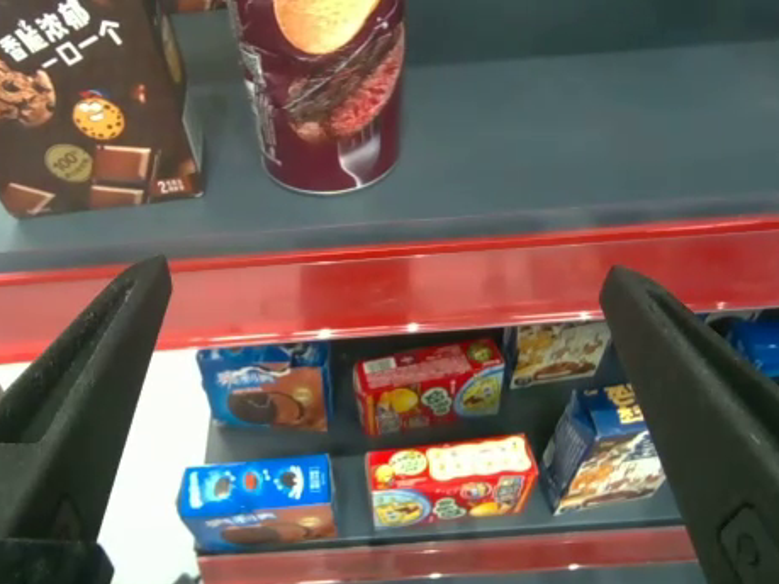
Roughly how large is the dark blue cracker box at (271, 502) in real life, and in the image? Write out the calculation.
Real size ≈ 13.6 cm
Edges: (179, 512), (331, 497)
Size in pixels = √((331 - 179)² + (512 - 497)²) = 153 px
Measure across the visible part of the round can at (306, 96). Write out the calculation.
Real size ≈ 6.1 cm
Edges: (250, 96), (399, 96)
Size in pixels = 399 - 250 = 149 px
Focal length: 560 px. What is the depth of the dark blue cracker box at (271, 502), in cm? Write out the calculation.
Depth = focal length · real size / size in pixels = 560 · 13.6 / 153 = 49.8 cm
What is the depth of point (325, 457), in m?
0.513
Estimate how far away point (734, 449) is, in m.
0.084
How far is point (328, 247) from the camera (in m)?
0.240
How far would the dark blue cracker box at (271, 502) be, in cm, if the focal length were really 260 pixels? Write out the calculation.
Depth = focal length · real size / size in pixels = 260 · 13.6 / 153 = 23.1 cm
